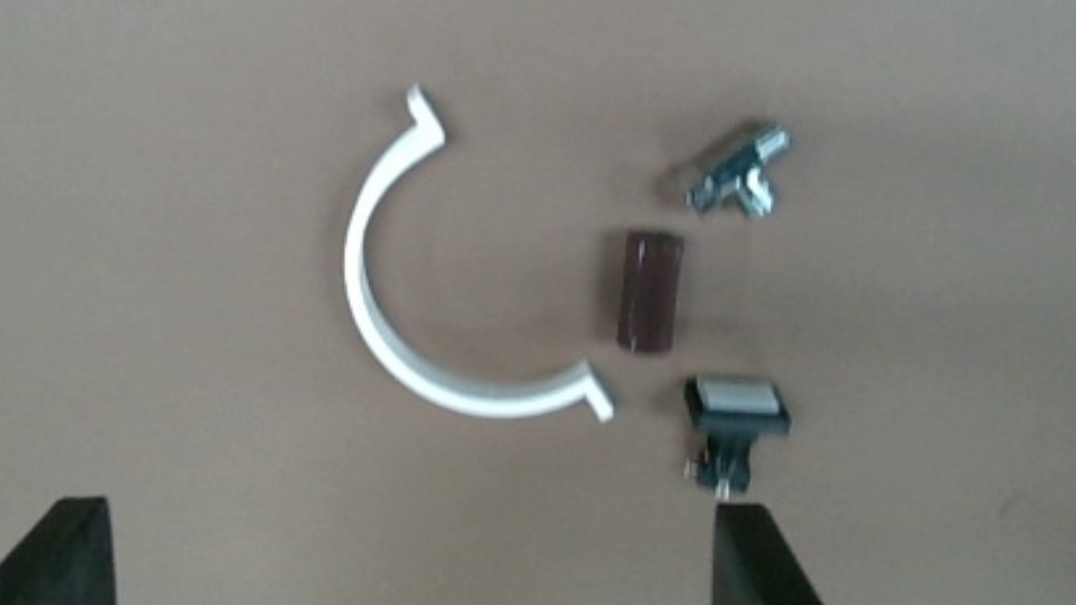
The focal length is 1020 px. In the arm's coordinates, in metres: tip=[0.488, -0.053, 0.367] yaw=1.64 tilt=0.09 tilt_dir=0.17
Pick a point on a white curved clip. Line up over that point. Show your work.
White curved clip: pixel (459, 393)
Going straight down, the gripper lands at: (449, 165)
Gap right in the image ~ 0.003 m
Gap up in the image ~ -0.119 m
Image right, in the arm's axes = (cos(yaw), sin(yaw)) = (cos(1.64), sin(1.64)) = (-0.069, 0.998)
Image up, in the arm's axes = (-sin(yaw), cos(yaw)) = (-0.998, -0.069)
Move = gap right * image right + gap up * image up = 0.003 * (-0.069, 0.998) + (-0.119) * (-0.998, -0.069) = (0.119, 0.011) m
New position = tip + move = (0.488, -0.053) + (0.119, 0.011) = (0.607, -0.042) m
Length of the move = sqrt(0.119**2 + 0.011**2) = 0.120 m
Already lined up (within 0.02 m)? 0.120 >= 0.02, so no
